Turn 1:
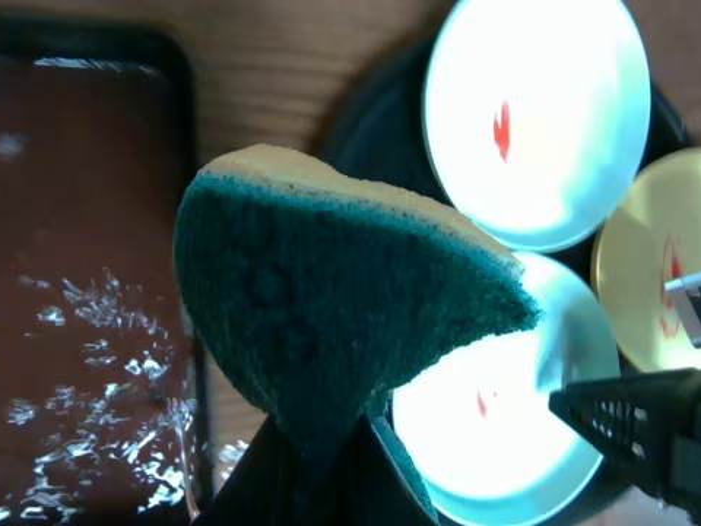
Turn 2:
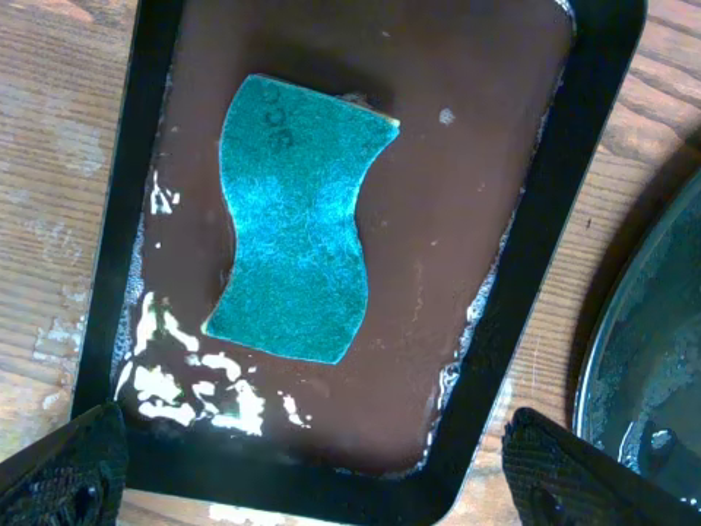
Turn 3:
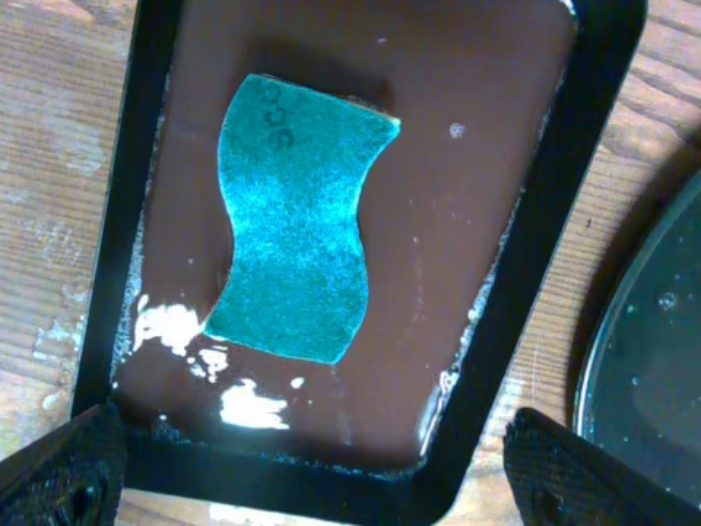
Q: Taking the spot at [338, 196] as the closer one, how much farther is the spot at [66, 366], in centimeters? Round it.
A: 3 cm.
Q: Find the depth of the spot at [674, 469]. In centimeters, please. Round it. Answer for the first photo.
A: The depth is 26 cm.
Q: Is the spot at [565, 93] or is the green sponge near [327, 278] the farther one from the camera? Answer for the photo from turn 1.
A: The spot at [565, 93] is further.
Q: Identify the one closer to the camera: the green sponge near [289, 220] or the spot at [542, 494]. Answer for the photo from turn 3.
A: I'd say the spot at [542, 494].
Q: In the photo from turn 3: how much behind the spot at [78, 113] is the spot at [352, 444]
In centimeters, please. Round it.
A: Just about 6 cm.
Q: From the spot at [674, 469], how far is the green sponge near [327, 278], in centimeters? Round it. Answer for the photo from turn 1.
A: Estimated: 28 cm.
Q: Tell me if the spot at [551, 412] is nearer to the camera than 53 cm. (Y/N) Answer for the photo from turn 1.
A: Y
